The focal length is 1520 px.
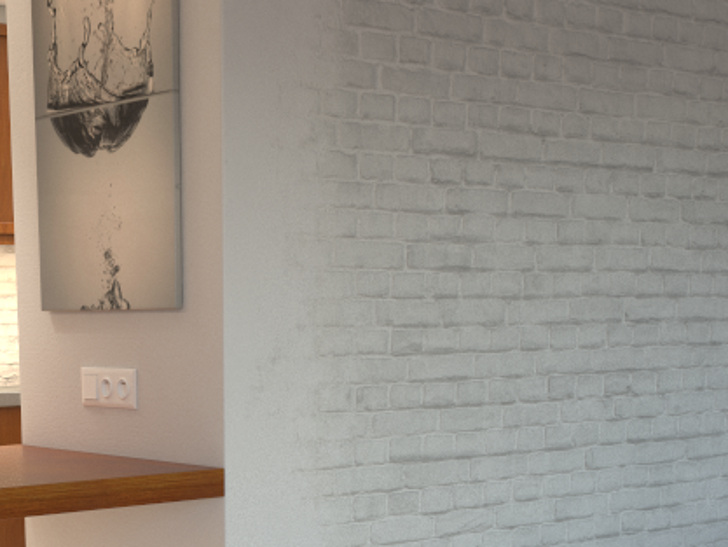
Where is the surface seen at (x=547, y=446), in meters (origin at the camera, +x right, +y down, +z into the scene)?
(0.55, 0.51, 4.68)

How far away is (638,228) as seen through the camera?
4.95m

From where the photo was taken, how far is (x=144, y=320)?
161 inches

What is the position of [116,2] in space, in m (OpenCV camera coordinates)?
(-0.64, -0.68, 4.14)

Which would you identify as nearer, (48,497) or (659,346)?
(48,497)

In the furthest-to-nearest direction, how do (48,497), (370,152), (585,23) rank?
1. (585,23)
2. (370,152)
3. (48,497)

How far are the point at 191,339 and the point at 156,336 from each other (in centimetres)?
15

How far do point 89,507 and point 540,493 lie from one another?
5.32 feet

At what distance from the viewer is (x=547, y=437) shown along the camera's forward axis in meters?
4.68

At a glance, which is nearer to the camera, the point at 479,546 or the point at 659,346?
the point at 479,546

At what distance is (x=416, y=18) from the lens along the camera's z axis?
430 cm

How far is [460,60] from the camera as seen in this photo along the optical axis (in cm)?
442

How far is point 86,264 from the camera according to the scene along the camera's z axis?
4245 millimetres

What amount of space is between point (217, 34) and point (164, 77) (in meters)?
0.20

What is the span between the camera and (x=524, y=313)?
460 centimetres

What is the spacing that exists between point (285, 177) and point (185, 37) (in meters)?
0.41

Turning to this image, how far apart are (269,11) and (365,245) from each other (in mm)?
633

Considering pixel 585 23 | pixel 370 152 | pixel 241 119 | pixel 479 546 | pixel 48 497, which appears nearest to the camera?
pixel 48 497

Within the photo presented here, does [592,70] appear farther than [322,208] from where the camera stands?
Yes

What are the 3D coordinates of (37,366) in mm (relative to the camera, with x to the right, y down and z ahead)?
(-955, 255, 4486)

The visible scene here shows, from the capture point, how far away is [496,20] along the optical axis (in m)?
4.51

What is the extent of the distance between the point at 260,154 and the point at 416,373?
2.55 feet

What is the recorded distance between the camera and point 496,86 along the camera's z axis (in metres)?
4.51
